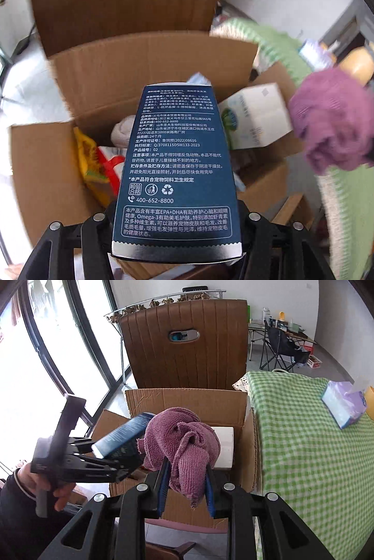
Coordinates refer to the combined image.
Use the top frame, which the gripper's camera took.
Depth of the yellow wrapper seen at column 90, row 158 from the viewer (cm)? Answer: 16.7
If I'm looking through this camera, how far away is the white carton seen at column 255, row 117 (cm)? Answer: 17.7
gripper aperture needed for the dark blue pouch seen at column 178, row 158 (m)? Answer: 0.063
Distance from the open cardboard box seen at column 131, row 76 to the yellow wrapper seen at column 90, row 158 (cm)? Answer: 10.8
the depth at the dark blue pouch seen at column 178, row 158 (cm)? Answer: 9.2
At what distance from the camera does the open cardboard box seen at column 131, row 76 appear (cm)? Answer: 16.9
